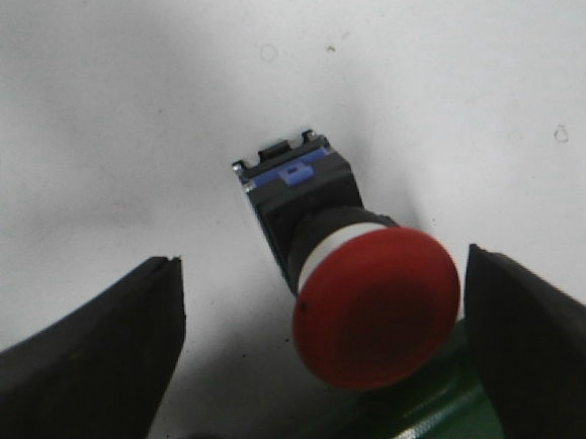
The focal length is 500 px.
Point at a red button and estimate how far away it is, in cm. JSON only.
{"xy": [377, 308], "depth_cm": 10.3}
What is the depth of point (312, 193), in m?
0.137
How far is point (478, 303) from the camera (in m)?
0.111
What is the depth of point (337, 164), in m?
0.143
